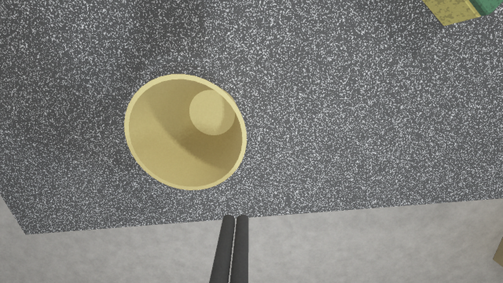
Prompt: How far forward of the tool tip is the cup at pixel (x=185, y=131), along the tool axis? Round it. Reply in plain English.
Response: The forward offset of the cup at pixel (x=185, y=131) from the gripper's fingertips along the approach axis is 9 cm.

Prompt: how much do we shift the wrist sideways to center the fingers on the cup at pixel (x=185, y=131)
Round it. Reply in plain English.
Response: To be in line with the cup at pixel (x=185, y=131), the fingertips should slide 6 cm to the left.

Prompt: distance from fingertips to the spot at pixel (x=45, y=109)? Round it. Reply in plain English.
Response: The straight-line distance between the gripper tips and the spot at pixel (x=45, y=109) is 27 cm.

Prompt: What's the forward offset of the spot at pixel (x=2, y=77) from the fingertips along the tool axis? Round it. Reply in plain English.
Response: Depth-wise, along the approach, the spot at pixel (x=2, y=77) lies in front of the fingers by 12 cm.

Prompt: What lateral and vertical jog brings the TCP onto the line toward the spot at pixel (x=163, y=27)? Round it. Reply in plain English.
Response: The horizontal and vertical correction to target the spot at pixel (x=163, y=27) is 8 cm to the left and 15 cm up.

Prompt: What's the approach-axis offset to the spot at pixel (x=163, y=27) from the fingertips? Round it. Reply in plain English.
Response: The forward distance from the fingertips along the approach axis to the spot at pixel (x=163, y=27) is 11 cm.

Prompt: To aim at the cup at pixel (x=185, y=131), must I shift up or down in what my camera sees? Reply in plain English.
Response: In image space, the end effector points at the cup at pixel (x=185, y=131) after moving up.

